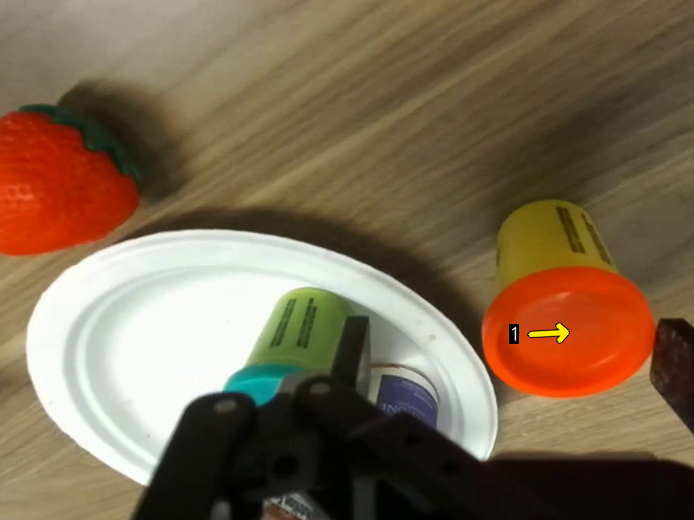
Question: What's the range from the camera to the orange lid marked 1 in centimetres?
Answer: 16.2 centimeters

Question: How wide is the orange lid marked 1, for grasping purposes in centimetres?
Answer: 5.0 centimeters

